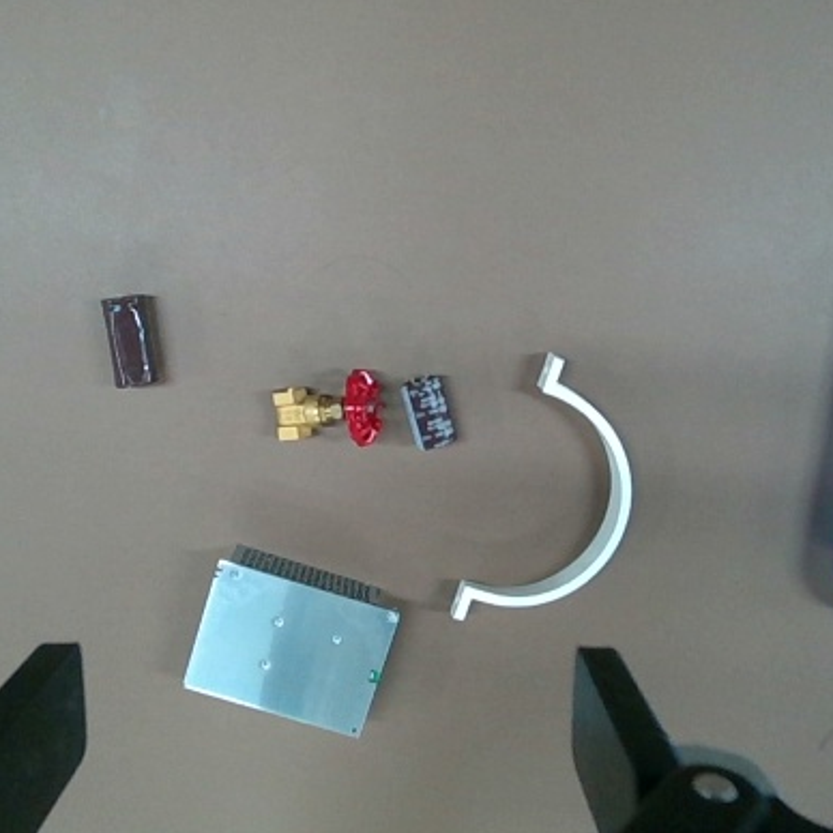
Horizontally, is the grey box at (x=295, y=638) to the left or right of the gripper in the frame? Answer: left
The camera is staying still. Which way should the dark brown electrolytic capacitor at (x=132, y=327) move so it's centred from side to side in the photo? Answer: right
The grey box at (x=295, y=638) stays where it is. Does the dark brown electrolytic capacitor at (x=132, y=327) need to move up or down in the image to get there? Answer: down
After the gripper moves 0.2 metres in its pointing direction, are the fingertips short of the point level with the grey box at (x=295, y=638)? Write 1 for yes and 0 for no. Answer: 1
